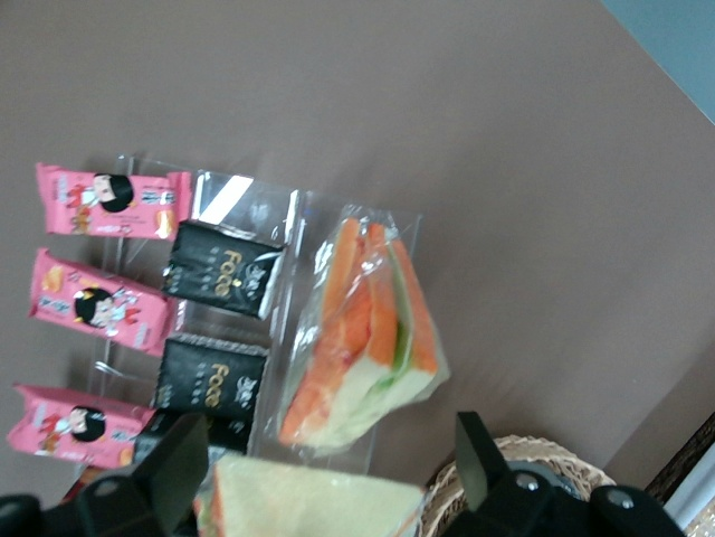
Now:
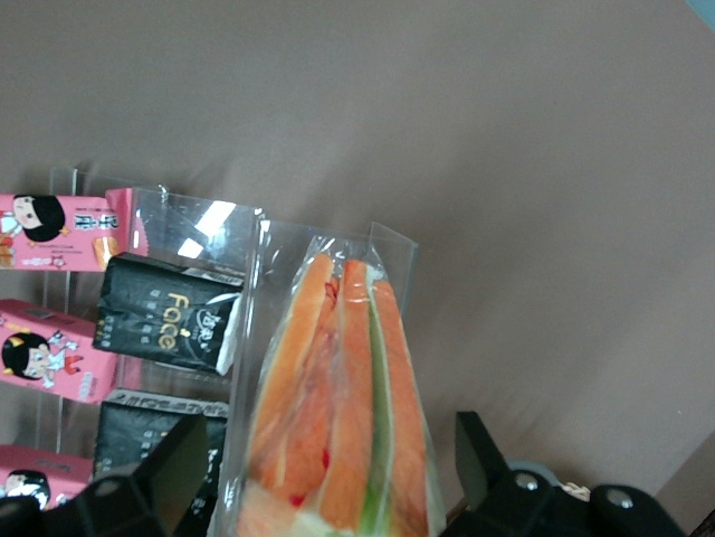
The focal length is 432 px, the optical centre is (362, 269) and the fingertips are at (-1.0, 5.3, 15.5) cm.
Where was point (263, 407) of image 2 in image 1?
[323, 303]
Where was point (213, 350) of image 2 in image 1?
[258, 298]
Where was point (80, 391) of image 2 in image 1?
[136, 339]
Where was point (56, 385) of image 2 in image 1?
[116, 333]
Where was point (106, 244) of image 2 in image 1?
[165, 216]
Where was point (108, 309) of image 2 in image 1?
[177, 262]
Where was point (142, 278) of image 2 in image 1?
[205, 238]
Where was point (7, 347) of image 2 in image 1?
[79, 299]
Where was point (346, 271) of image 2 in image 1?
[370, 231]
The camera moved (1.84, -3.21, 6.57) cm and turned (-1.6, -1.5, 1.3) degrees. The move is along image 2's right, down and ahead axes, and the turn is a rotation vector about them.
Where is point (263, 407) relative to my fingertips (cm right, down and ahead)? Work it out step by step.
Match in image 1: (323, 303)
Lens distortion: small
Without the rotation = (323, 303) rotated by (1.6, 1.5, -1.3) degrees = (335, 292)
Disparity in y = 292 - 407 = -115 px
Pixels from centre = 292 - 269 = 23 px
Depth = (focal length * move down - pixels from centre * move ahead) / disparity = (432 * (-3.21) - 23 * 6.57) / (-115) = (-1386.72 - 151.11) / (-115) = -1537.83 / (-115) = 13.4 cm
Right of the camera = (x - centre x) * depth / focal length = (263 - 362) * 13.4 / 432 = -3.1 cm
Down from the camera = (y - centre y) * depth / focal length = (407 - 269) * 13.4 / 432 = 4.3 cm
Offset = (right, down, depth) - fingertips = (-3.1, 4.3, 13.4) - (-1.0, 5.3, 15.5) = (-2.1, -1.0, -2.1) cm
Is that point where the fingertips would close? maybe
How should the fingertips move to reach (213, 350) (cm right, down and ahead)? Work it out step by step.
Match in image 1: (258, 298)
Lens distortion: small
Without the rotation = (258, 298) rotated by (1.6, 1.5, -1.3) degrees = (271, 288)
Disparity in y = 288 - 350 = -62 px
Pixels from centre = 288 - 269 = 19 px
Depth = (focal length * move down - pixels from centre * move ahead) / disparity = (432 * (-3.21) - 19 * 6.57) / (-62) = (-1386.72 - 124.83) / (-62) = -1511.55 / (-62) = 24.4 cm
Right of the camera = (x - centre x) * depth / focal length = (213 - 362) * 24.4 / 432 = -8.4 cm
Down from the camera = (y - centre y) * depth / focal length = (350 - 269) * 24.4 / 432 = 4.6 cm
Offset = (right, down, depth) - fingertips = (-8.4, 4.6, 24.4) - (-1.0, 5.3, 15.5) = (-7.4, -0.7, 8.9) cm
Is that point where the fingertips would close? no
